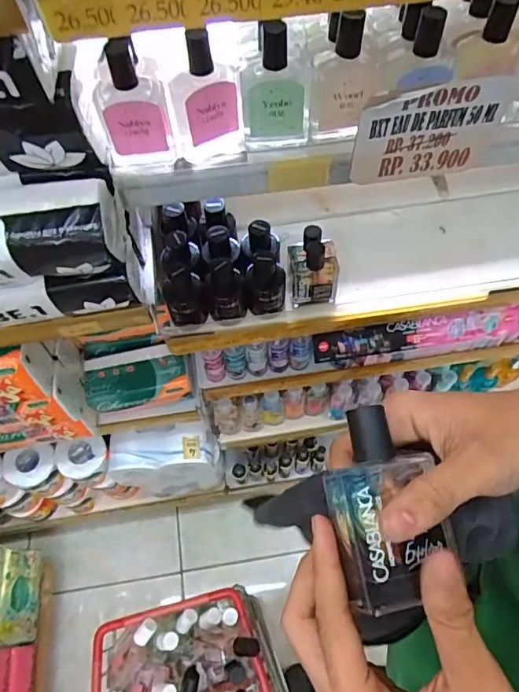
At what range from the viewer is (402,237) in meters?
0.725

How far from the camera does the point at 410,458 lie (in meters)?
0.278

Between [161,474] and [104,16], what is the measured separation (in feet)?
2.845

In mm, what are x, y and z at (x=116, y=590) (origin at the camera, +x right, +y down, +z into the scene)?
(-364, 623, 1260)

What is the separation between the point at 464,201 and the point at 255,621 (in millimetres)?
933

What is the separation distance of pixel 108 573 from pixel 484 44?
1378 millimetres

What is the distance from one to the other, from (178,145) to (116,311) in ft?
0.684

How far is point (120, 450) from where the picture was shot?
98.4 centimetres

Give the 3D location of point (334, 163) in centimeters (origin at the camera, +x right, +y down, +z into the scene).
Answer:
(7.0, -17.1, 46.1)

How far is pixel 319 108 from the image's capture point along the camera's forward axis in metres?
0.450

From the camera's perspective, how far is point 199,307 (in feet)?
2.052

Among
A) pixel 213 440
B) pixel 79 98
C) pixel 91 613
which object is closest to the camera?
pixel 79 98

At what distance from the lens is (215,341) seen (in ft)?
2.140

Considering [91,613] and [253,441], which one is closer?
[253,441]

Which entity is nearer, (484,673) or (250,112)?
(484,673)

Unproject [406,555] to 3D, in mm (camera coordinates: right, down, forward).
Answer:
(77, 110, 259)

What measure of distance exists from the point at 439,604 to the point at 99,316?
0.474m

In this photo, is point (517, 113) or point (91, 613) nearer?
point (517, 113)

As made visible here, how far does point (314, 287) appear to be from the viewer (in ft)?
2.079

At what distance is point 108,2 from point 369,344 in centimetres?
51.9

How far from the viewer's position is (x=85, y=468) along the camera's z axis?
0.969m

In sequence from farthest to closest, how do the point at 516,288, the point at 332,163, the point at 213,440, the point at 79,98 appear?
the point at 213,440 → the point at 516,288 → the point at 332,163 → the point at 79,98

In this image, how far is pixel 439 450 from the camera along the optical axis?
0.285 m
